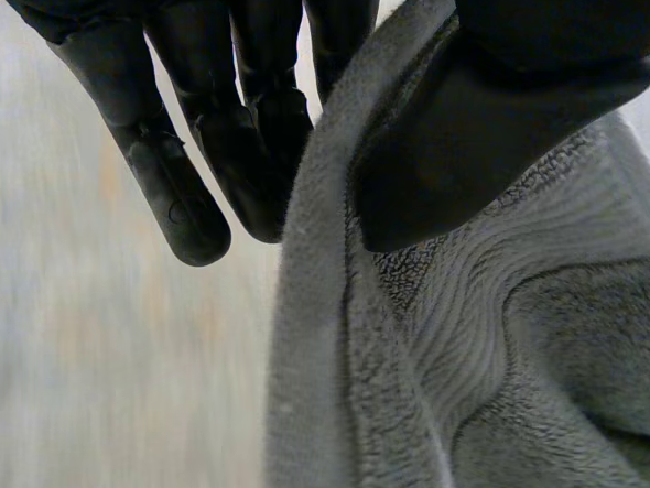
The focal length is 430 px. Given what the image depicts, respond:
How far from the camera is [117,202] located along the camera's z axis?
0.501 meters

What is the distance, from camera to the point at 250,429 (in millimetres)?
474

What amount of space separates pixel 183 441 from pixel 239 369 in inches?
3.67

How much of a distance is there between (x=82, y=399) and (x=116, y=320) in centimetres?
8.6

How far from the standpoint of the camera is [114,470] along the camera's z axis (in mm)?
434

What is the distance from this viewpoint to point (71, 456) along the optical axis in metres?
0.428

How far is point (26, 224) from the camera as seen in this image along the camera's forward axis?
0.472 meters

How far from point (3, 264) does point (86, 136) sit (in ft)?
0.556

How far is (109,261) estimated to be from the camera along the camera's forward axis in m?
0.483

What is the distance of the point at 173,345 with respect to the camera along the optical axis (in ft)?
1.565

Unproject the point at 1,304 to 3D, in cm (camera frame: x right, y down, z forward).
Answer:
(-33.7, 6.3, 44.7)

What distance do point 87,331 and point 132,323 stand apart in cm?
4.6

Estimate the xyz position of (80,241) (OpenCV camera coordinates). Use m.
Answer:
(-0.272, -0.002, 0.481)

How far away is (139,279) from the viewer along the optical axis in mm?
486

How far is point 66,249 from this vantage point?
0.475 metres

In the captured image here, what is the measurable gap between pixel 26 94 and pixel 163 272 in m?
0.263

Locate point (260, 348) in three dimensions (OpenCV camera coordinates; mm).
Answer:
(-74, 121, 498)

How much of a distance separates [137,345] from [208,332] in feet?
0.251
